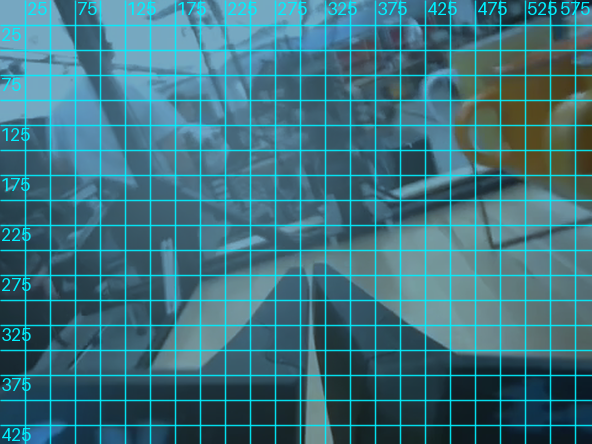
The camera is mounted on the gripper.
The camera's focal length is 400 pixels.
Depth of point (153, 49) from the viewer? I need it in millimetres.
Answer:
roughly 3929 mm
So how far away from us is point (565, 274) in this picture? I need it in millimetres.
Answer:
roughly 467 mm
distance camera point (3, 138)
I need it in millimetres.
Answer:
roughly 2504 mm
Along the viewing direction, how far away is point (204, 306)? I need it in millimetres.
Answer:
roughly 695 mm
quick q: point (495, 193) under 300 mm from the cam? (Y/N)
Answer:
N
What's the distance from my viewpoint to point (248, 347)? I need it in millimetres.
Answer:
roughly 63 mm
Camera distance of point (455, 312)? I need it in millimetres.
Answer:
roughly 463 mm
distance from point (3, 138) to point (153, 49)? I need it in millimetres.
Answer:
roughly 1930 mm
